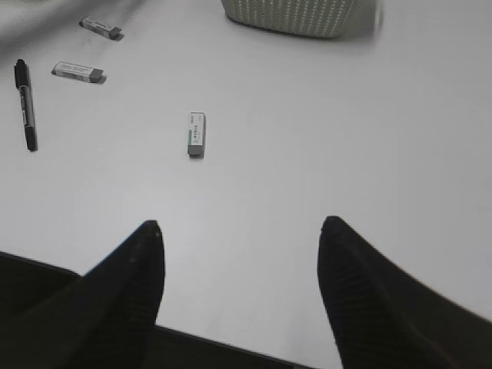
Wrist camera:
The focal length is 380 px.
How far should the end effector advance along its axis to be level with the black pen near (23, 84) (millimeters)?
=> 341
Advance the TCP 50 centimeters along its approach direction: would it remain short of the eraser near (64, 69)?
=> No.
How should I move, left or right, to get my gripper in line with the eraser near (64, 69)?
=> left
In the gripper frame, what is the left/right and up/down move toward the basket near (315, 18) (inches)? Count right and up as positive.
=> (3.9, 1.9)
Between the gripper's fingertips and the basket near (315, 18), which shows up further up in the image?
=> The basket near (315, 18).
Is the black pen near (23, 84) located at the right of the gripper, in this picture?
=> No.
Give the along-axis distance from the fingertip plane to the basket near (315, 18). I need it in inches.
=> 16.3
